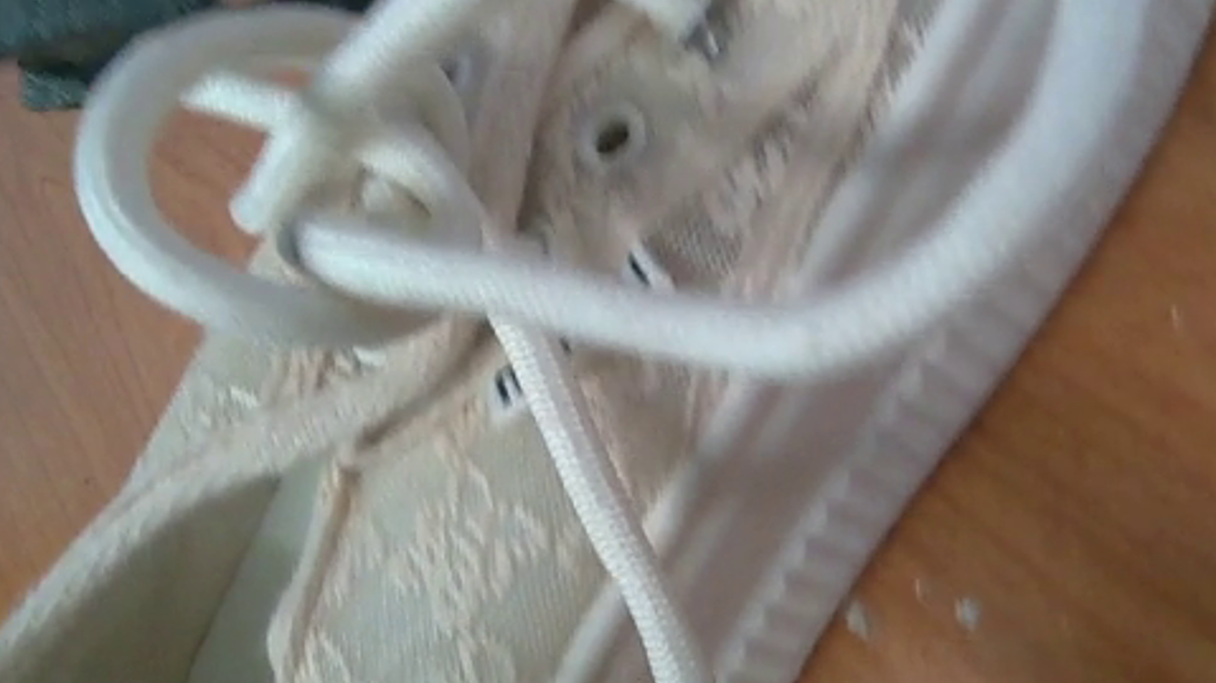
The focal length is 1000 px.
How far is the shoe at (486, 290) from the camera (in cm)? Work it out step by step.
Physical size: about 10.2 cm
Edge pixels: (132, 47), (869, 553)
Size in the image = sqrt((869 - 132)^2 + (553 - 47)^2) = 894 px
Depth = focal length * physical size / size in the image = 1000 * 10.2 / 894 = 11.4 cm
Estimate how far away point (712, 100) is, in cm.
10.6
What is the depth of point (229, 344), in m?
0.122
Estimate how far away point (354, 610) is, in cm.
10.7
